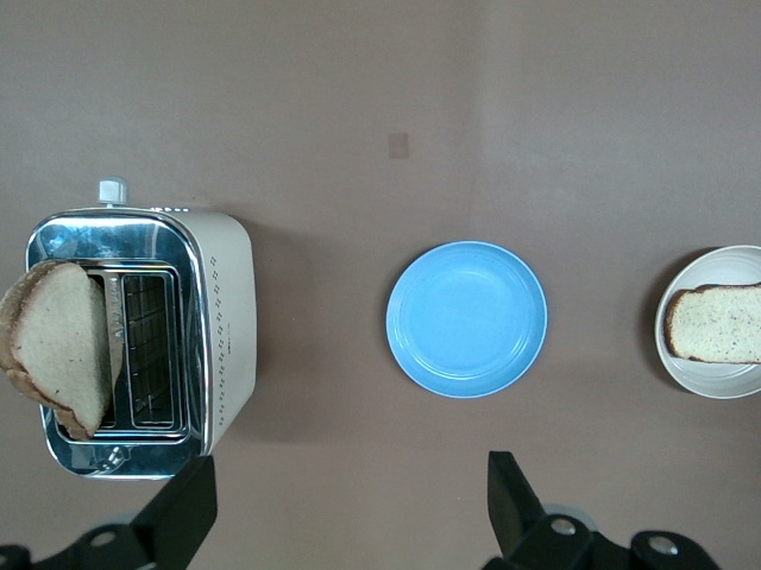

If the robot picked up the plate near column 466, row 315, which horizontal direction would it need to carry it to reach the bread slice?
Left.
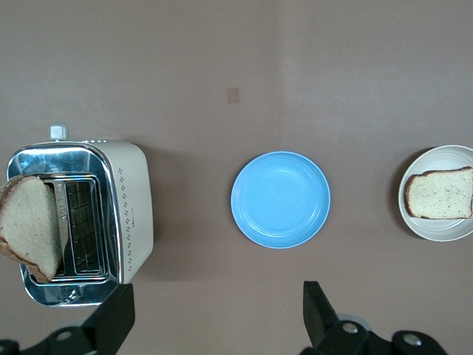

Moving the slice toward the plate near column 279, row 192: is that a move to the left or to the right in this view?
Right.
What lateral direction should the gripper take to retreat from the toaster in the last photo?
Right.
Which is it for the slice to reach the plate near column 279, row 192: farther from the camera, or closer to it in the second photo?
Farther.
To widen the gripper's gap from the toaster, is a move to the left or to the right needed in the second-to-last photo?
Right.
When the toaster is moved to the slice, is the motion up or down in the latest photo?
Down.
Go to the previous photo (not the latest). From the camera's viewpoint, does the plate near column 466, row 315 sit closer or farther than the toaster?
Farther.
